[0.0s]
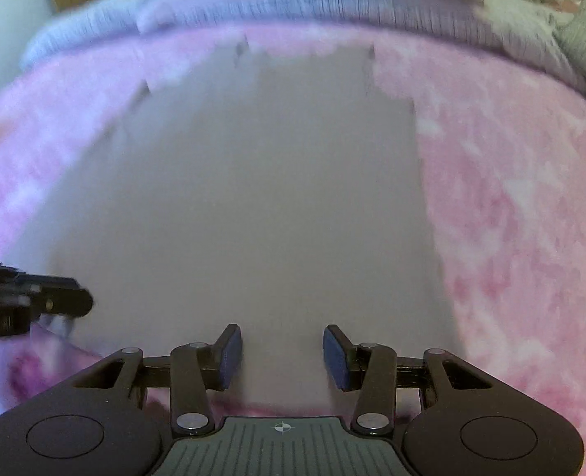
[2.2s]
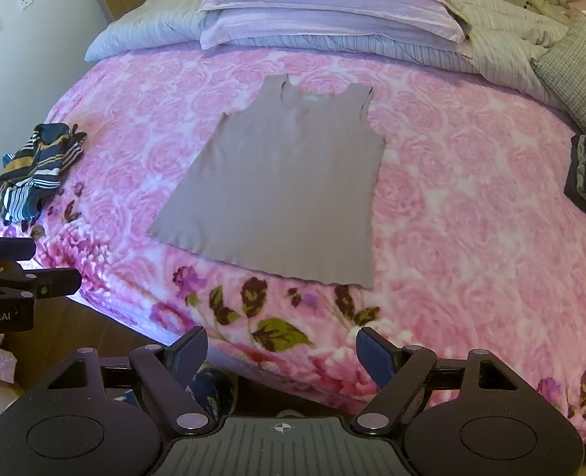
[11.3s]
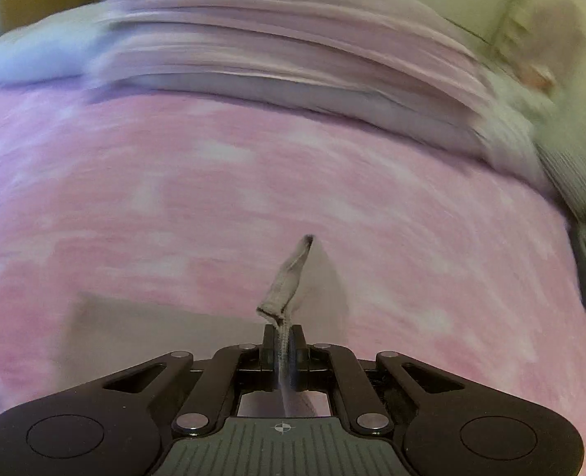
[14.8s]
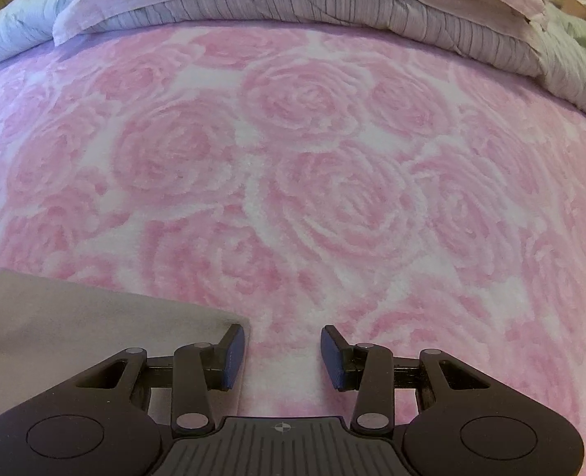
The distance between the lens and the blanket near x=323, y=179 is 8.9 in.
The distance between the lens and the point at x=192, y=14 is 13.6 in.
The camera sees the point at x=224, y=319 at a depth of 6.1 in.
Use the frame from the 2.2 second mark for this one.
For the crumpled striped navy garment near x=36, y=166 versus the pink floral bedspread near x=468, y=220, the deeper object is the crumpled striped navy garment.
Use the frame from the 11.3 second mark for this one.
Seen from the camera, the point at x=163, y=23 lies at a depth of 16.7 in.
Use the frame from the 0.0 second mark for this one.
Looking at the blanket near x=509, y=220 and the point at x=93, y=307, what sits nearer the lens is the point at x=93, y=307.
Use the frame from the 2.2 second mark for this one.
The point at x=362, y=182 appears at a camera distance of 21.0 in.
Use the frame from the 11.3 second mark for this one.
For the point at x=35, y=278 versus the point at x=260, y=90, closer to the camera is the point at x=35, y=278.
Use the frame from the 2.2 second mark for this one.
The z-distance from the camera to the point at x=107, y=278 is 19.0 in.
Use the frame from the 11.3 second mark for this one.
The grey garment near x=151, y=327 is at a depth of 9.4 in.
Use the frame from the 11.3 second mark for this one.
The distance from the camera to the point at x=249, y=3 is 15.6 in.
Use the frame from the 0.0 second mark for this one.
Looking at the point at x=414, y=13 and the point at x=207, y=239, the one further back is the point at x=414, y=13.
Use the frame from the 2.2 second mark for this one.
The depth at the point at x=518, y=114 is 23.4 in.
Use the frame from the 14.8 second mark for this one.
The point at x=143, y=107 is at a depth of 10.3 in.
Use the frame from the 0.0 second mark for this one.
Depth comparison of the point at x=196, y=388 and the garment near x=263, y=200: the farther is the garment near x=263, y=200.
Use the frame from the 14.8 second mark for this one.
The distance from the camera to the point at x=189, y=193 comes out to 8.4 in.
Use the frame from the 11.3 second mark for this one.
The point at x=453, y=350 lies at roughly 11.2 in from the camera.
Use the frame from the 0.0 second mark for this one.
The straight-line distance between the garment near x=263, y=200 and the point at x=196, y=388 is 7.3 in.
